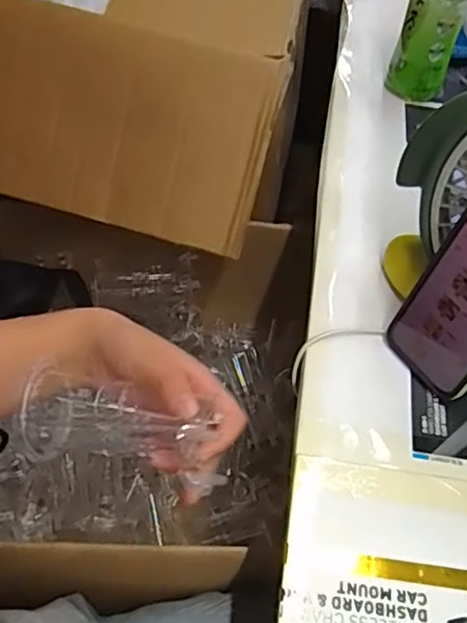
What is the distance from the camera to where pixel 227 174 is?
0.612 metres

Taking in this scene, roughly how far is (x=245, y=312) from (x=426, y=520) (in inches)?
20.15

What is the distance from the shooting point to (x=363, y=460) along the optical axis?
1.360 ft

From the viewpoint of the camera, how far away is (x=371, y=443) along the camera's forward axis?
421 mm

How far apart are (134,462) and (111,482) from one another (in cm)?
3.9

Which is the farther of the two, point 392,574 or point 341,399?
point 341,399

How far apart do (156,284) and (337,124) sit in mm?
302

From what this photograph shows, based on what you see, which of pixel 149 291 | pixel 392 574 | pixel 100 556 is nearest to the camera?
pixel 392 574

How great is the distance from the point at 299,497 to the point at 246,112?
0.378 m

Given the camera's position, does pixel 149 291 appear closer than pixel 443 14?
No

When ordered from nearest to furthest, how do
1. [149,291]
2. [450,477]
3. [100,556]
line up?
[450,477] → [100,556] → [149,291]

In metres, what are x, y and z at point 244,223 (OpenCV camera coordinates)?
(0.012, -0.092, 0.635)

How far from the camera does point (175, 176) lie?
2.037 feet

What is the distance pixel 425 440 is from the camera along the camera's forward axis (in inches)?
16.70

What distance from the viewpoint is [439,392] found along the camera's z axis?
0.443m

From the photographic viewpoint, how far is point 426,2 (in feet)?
1.983

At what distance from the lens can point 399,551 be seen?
375mm

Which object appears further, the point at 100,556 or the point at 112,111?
the point at 112,111

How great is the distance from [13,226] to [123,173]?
185 mm

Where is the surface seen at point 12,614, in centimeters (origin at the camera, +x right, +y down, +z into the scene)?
(-17.9, 24.7, 48.4)

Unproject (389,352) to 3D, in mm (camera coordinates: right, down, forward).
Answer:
(123, 33, 467)

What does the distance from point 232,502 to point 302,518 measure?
386 millimetres

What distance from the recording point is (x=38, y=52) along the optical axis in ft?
2.078
